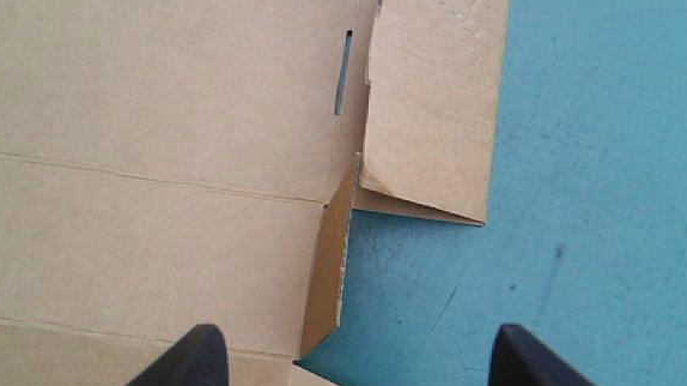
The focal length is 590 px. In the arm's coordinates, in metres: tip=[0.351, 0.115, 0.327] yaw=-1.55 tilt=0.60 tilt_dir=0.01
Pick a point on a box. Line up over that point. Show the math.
Box: at (172, 113)
Going straight down, the gripper lands at: (344, 356)
Gap right in the image: about -0.115 m
Gap up in the image: about 0.151 m
Image right, in the arm's axes = (cos(yaw), sin(yaw)) = (cos(-1.55), sin(-1.55)) = (0.021, -1.000)
Image up, in the arm's axes = (-sin(yaw), cos(yaw)) = (1.000, 0.021)
Move = gap right * image right + gap up * image up = -0.115 * (0.021, -1.000) + 0.151 * (1.000, 0.021) = (0.149, 0.118) m
Goal = tip + move = (0.351, 0.115) + (0.149, 0.118) = (0.500, 0.233) m
Distance to move = sqrt(0.149^2 + 0.118^2) = 0.190 m
Lined up before the move (within 0.02 m)? 0.190 >= 0.02, so no
